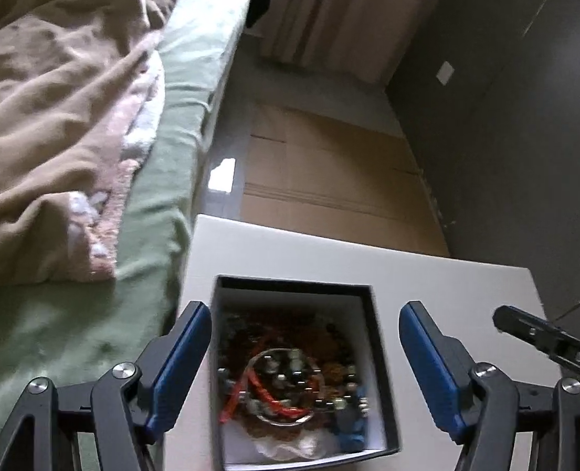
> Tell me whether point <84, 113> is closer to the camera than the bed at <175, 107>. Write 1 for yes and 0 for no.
1
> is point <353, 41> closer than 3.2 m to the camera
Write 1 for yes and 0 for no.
1
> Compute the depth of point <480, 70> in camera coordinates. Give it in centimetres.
89.2
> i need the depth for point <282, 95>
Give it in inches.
49.8
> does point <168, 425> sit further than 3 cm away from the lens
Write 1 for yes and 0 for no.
1
